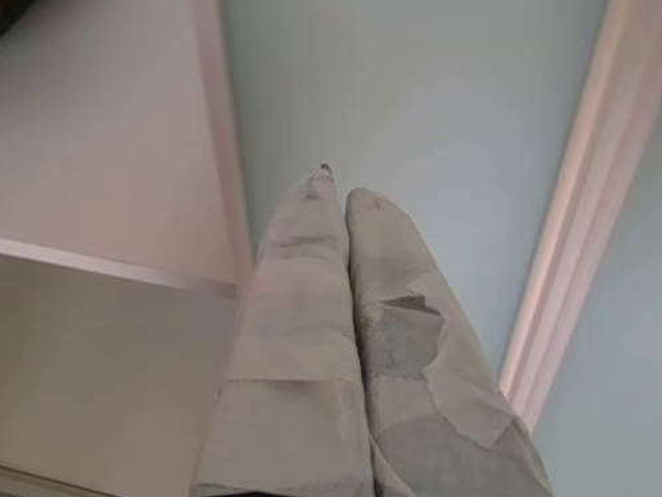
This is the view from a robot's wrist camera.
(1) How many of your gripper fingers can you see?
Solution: Two
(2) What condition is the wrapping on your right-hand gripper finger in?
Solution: Torn and peeling
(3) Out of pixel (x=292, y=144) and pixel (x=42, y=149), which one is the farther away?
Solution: pixel (x=42, y=149)
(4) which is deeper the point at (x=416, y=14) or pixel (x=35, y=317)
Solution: pixel (x=35, y=317)
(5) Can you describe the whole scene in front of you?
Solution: My gripper is in front of a smooth, pale blue-green panel edged by a pinkish frame strip that runs at a slant on the right. On the left are plain pinkish-white and beige surfaces separated by a light-coloured edge. A dark shape just shows in the top left corner.
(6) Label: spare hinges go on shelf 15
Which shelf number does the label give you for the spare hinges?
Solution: The label says the spare hinges go on shelf 15.
